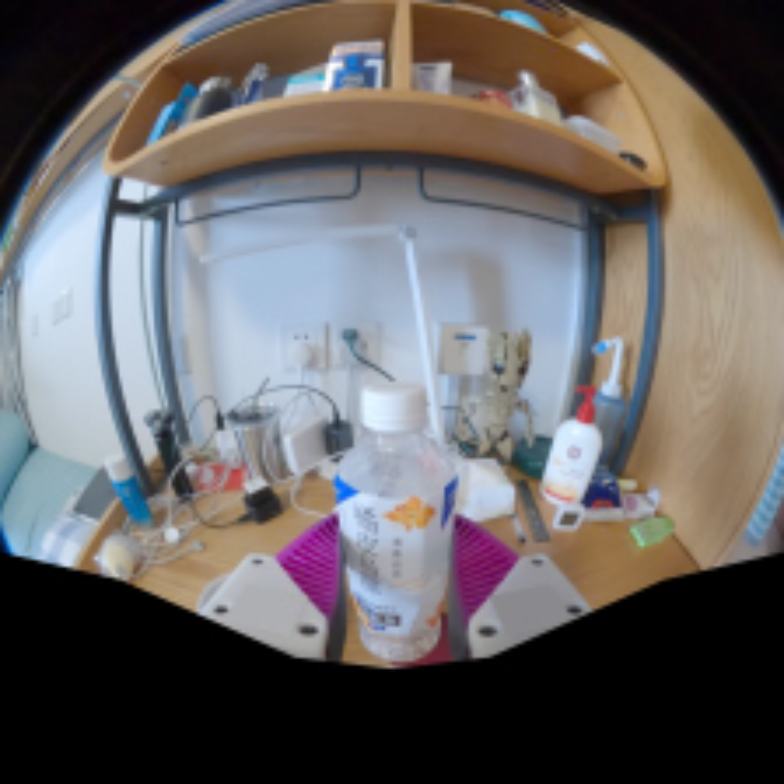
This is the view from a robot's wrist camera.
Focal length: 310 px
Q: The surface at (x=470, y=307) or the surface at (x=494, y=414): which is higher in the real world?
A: the surface at (x=470, y=307)
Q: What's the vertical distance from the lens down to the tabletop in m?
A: 0.311 m
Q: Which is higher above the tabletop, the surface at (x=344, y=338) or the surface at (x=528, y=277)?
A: the surface at (x=528, y=277)
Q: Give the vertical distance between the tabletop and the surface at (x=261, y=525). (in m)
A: 0.000 m
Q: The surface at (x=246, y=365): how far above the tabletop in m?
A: 0.165 m
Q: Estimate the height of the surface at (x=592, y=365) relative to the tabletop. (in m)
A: 0.168 m
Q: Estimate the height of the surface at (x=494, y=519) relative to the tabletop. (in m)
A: 0.000 m
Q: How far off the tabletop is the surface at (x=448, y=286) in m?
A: 0.298 m
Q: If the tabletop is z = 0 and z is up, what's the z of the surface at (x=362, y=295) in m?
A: 0.281 m
